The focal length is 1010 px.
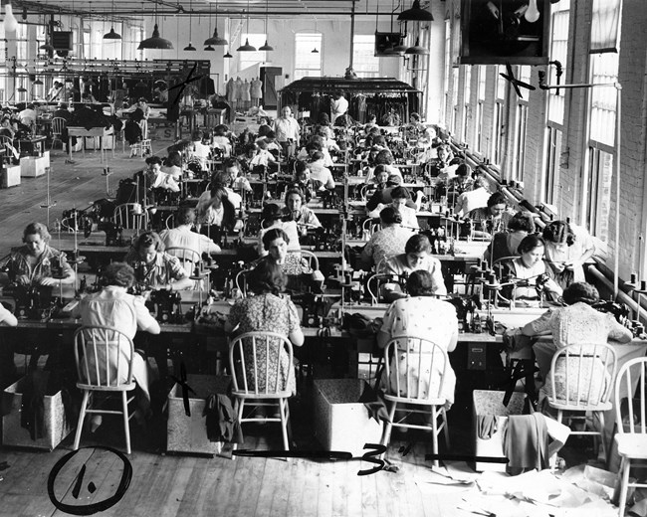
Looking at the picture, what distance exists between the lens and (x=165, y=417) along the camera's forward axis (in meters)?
6.33

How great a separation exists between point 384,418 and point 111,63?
26272mm

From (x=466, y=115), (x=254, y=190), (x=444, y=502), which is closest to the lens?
(x=444, y=502)

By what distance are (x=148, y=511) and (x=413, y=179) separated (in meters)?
10.2

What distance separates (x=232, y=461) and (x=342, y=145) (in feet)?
46.4

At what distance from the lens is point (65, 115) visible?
25641mm

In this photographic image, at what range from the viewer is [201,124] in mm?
30172

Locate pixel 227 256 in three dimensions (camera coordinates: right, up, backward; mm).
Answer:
(-875, 23, -9211)

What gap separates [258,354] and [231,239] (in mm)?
3974

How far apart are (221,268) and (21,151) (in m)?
12.9

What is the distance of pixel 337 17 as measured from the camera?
38.7 m

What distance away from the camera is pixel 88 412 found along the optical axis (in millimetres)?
5953

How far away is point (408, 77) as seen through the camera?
34.8 m

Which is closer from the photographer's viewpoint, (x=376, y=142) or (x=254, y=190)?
(x=254, y=190)

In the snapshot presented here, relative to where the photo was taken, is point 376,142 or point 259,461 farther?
point 376,142

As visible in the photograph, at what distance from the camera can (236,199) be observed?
37.0 ft

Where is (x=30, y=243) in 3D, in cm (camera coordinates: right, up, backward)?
(-226, 12, -780)

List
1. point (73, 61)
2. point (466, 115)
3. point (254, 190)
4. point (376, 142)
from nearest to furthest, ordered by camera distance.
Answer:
1. point (254, 190)
2. point (376, 142)
3. point (466, 115)
4. point (73, 61)

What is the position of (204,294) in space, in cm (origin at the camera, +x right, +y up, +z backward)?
(-84, -26, -714)

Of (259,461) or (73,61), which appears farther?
(73,61)

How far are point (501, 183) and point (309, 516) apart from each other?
9989mm

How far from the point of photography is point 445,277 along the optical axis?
9.23m

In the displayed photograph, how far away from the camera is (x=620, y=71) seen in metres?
8.66
